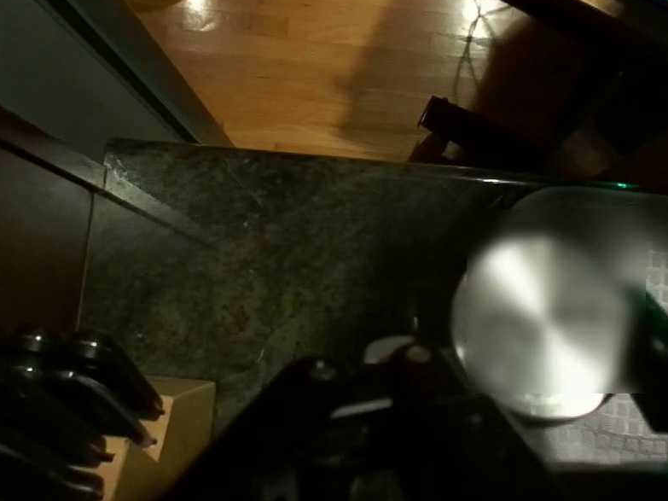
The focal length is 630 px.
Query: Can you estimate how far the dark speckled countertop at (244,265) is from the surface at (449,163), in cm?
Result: about 99.8 cm
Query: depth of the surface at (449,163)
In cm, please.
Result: about 143.3 cm
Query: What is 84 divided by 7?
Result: 12
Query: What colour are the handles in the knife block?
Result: Black
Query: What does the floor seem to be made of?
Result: Wood
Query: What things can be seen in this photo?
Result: A dark countertop, a knife block with black-handled knives, a shiny round metal object, a wooden floor and part of a black gripper.
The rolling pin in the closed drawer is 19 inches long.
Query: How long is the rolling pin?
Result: 19 inches
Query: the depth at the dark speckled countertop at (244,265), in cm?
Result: about 52.0 cm
